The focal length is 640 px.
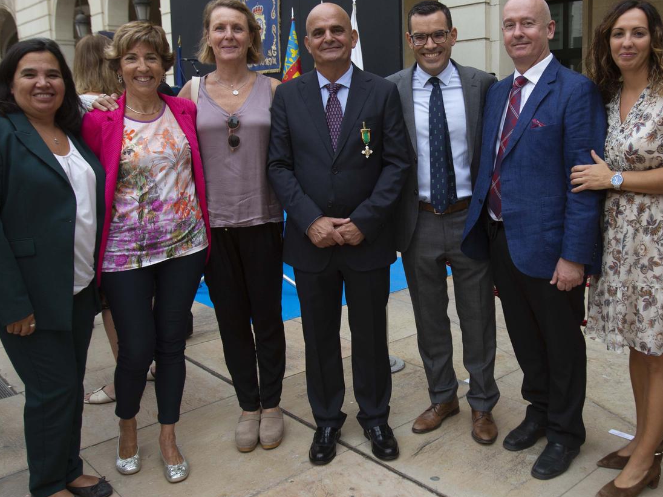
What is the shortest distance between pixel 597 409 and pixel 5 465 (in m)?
3.12

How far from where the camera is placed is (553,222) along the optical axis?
8.76 feet

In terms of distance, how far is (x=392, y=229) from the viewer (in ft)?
10.5

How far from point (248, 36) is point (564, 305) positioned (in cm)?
201

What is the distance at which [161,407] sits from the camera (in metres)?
3.33

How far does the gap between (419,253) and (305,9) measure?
4.51 meters

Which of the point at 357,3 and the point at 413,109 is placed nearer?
the point at 413,109

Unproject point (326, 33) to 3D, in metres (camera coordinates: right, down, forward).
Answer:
(-0.02, -1.01, 2.99)

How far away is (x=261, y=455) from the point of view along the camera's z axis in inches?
134

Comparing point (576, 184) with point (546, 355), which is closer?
point (576, 184)

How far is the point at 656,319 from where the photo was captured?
2.40 m

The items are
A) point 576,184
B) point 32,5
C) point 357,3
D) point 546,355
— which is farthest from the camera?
point 32,5

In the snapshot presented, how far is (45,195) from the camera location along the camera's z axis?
2.80m

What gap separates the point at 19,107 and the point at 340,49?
1.37 metres

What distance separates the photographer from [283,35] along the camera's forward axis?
7.34 meters

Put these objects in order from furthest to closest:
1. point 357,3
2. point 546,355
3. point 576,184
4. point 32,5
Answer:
point 32,5 → point 357,3 → point 546,355 → point 576,184

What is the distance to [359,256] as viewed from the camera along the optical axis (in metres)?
3.11

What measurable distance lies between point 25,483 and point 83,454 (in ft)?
0.96

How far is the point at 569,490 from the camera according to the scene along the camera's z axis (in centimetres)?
276

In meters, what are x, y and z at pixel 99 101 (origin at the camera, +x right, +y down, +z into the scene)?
(-1.06, -0.68, 3.15)

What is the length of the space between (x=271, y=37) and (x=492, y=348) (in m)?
5.31

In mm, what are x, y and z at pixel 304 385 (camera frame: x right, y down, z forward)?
(-156, 880, 4258)

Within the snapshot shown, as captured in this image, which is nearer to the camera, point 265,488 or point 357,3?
point 265,488
